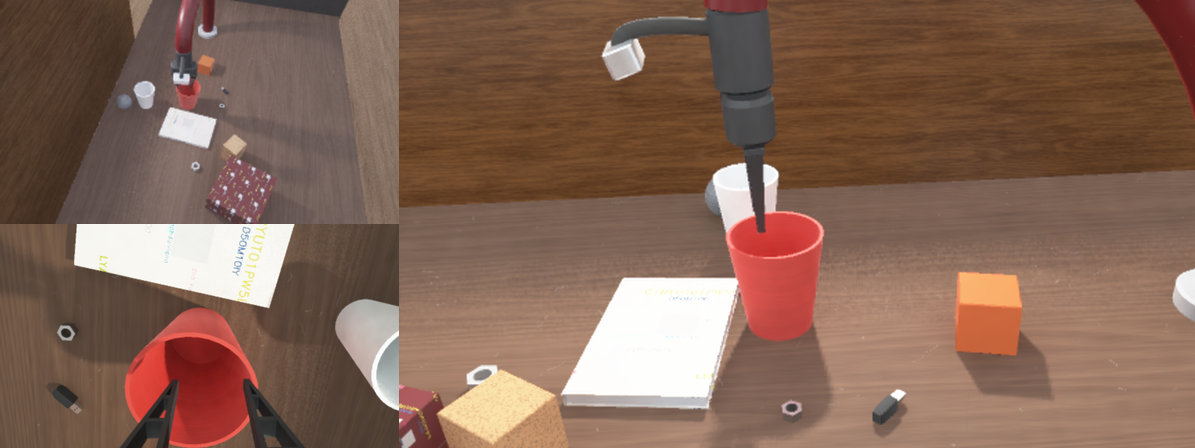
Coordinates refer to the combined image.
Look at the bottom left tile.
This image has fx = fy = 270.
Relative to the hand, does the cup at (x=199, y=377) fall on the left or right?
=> I'd say left.
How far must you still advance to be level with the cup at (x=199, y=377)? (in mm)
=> About 84 millimetres, forward only.
